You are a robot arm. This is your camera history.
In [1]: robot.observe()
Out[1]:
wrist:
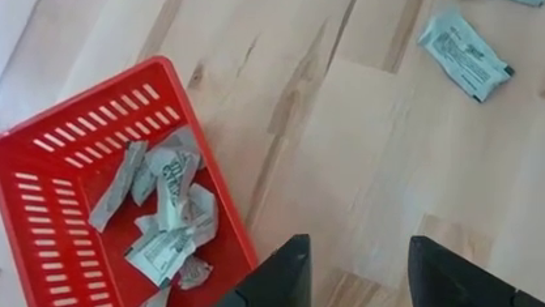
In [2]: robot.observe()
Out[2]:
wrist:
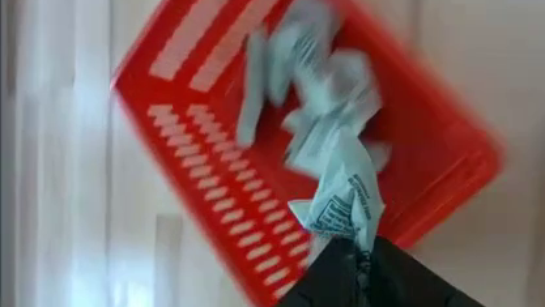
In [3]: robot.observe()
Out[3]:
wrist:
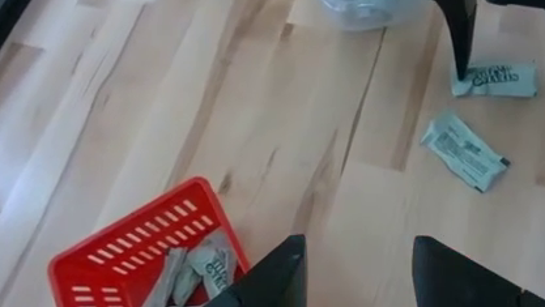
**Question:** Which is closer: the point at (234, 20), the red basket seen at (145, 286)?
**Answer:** The red basket seen at (145, 286).

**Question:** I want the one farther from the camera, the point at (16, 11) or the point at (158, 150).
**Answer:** The point at (16, 11).

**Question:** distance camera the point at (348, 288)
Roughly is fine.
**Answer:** About 28 cm.

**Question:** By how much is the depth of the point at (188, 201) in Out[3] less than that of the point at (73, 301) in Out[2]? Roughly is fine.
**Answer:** 5 cm.

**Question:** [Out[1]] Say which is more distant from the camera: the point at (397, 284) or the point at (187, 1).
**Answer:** The point at (187, 1).

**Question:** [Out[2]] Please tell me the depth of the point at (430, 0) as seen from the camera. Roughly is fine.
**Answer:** About 19 cm.

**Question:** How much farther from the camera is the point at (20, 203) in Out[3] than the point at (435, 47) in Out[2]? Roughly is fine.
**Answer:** 18 cm.

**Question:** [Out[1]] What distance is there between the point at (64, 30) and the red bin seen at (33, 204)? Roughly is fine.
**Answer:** About 14 cm.

